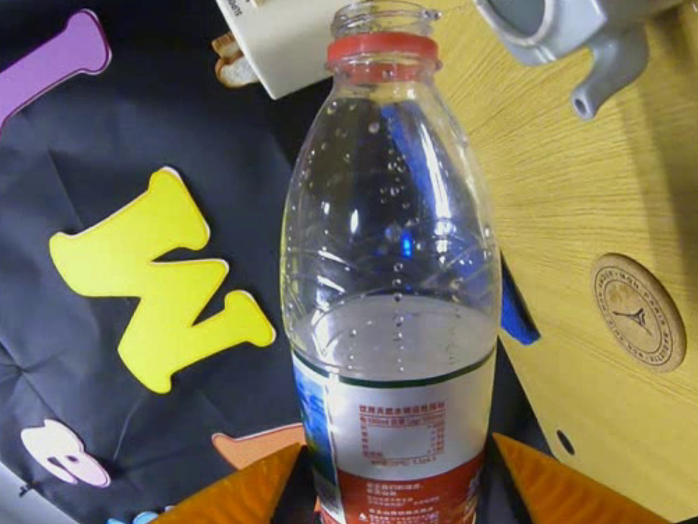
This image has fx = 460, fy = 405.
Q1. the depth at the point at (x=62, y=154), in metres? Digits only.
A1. 0.649

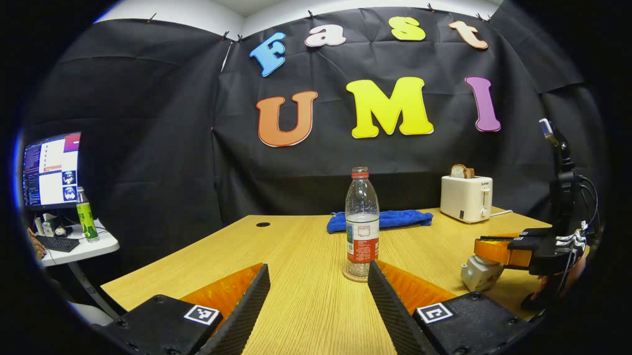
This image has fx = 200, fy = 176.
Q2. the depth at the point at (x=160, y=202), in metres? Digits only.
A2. 0.644

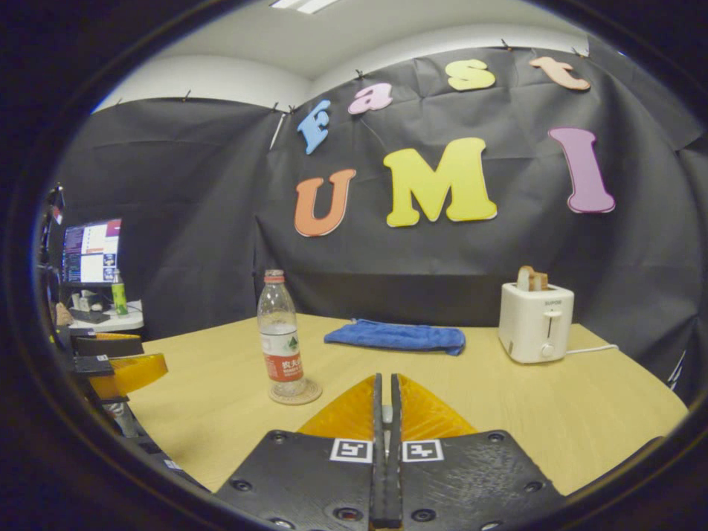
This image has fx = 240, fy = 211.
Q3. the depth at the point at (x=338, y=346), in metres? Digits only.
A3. 0.572

